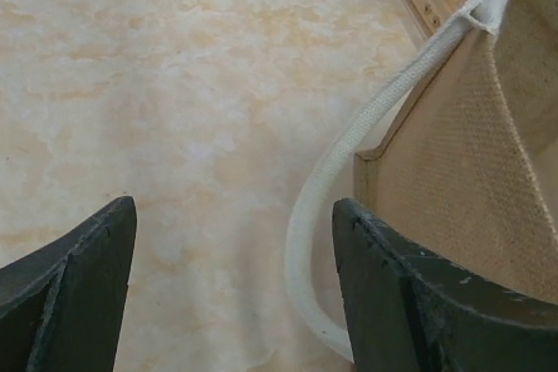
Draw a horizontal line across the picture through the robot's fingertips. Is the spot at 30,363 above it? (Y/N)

N.

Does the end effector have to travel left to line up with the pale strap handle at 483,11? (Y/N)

N

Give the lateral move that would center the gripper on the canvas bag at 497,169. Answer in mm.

It comes to 105 millimetres right.

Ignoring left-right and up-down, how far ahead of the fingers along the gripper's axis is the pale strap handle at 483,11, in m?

0.110 metres from the fingertips.

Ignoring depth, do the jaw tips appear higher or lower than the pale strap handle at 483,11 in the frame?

In the frame, the jaw tips appear lower than the pale strap handle at 483,11.

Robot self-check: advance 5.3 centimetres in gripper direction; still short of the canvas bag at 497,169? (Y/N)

N

